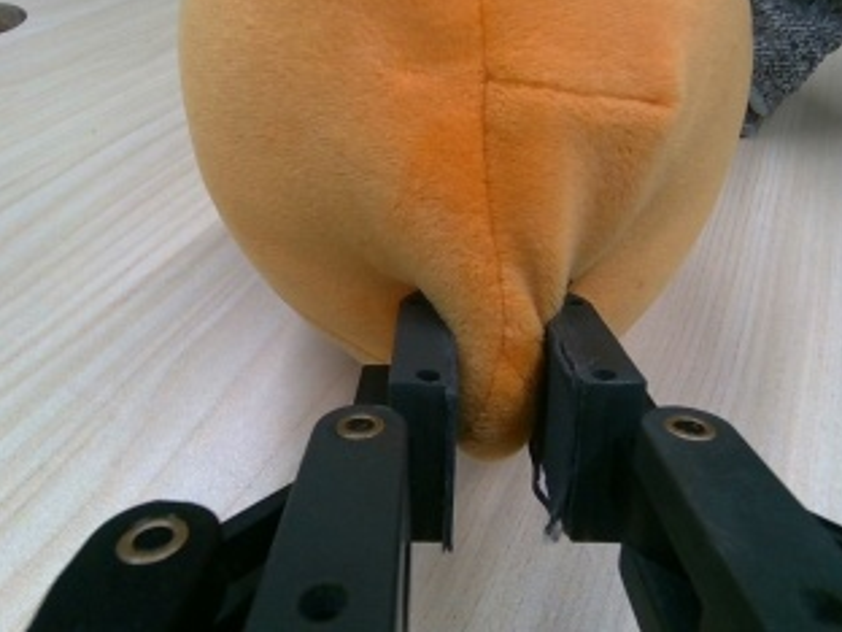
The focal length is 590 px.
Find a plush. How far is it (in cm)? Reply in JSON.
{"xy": [465, 139], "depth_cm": 7.7}
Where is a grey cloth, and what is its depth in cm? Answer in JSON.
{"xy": [808, 14], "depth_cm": 22.5}
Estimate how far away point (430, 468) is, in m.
0.079
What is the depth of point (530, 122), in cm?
7.5
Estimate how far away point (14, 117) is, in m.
0.233
